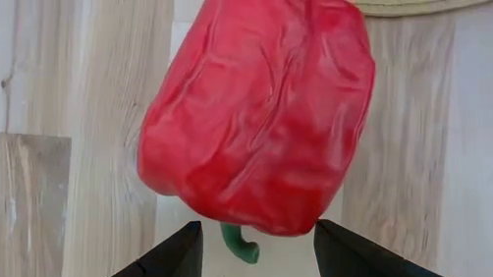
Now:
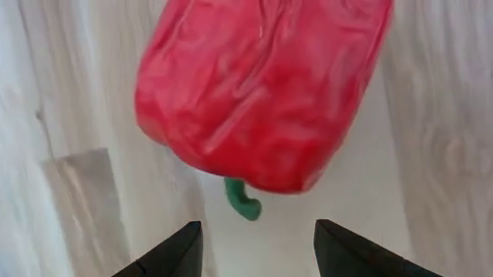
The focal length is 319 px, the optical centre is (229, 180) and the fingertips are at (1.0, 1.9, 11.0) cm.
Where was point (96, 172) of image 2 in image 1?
[52, 159]
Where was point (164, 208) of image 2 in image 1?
[114, 215]
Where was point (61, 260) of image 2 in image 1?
out of view
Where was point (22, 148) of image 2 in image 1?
out of view
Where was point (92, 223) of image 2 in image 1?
[30, 209]
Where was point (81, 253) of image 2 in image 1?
[7, 237]
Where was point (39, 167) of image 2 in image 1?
out of view
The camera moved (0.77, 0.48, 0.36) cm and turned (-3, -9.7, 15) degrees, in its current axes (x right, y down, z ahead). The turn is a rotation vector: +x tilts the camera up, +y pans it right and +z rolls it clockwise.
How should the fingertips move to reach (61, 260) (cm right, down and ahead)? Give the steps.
Match in image 1: out of view, so can't triangulate
Depth ≈ 17.3 cm
Right of the camera = (x − centre x) × depth ÷ focal length = (61 − 229) × 17.3 ÷ 319 = -9.1 cm
Down from the camera = (y − centre y) × depth ÷ focal length = (260 − 180) × 17.3 ÷ 319 = 4.3 cm
From the fingertips = (right, down, depth) − fingertips = (-9.1, 4.3, 17.3) − (1.0, 1.9, 11.0) = (-10.1, 2.4, 6.3) cm
Is that point where the fingertips would close? no
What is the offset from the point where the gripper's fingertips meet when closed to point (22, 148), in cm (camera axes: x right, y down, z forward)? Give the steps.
Match in image 1: out of view, so can't triangulate
Depth ≈ 17.2 cm
Right of the camera = (x − centre x) × depth ÷ focal length = (22 − 229) × 17.2 ÷ 319 = -11.2 cm
Down from the camera = (y − centre y) × depth ÷ focal length = (148 − 180) × 17.2 ÷ 319 = -1.7 cm
From the fingertips = (right, down, depth) − fingertips = (-11.2, -1.7, 17.2) − (1.0, 1.9, 11.0) = (-12.2, -3.6, 6.2) cm
Is that point where the fingertips would close? no
